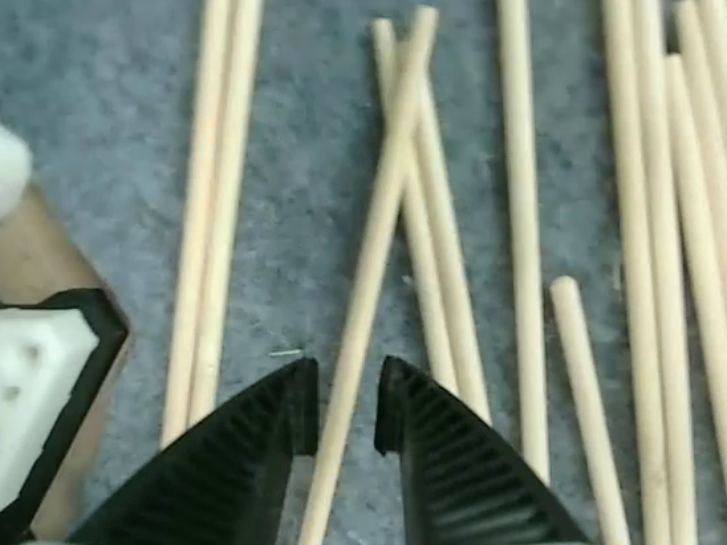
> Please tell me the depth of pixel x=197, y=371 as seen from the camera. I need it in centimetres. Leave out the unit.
13.9
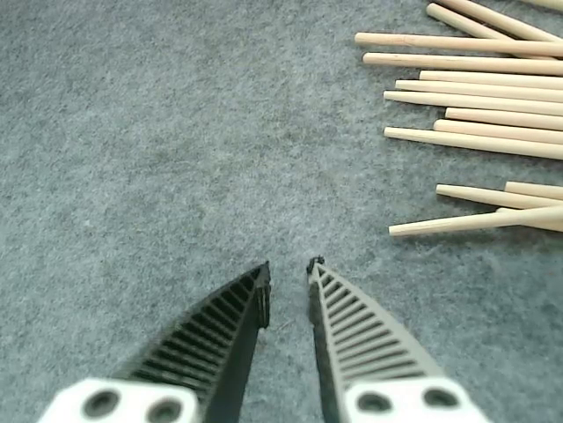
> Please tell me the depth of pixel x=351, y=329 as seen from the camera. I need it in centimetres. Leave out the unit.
9.7
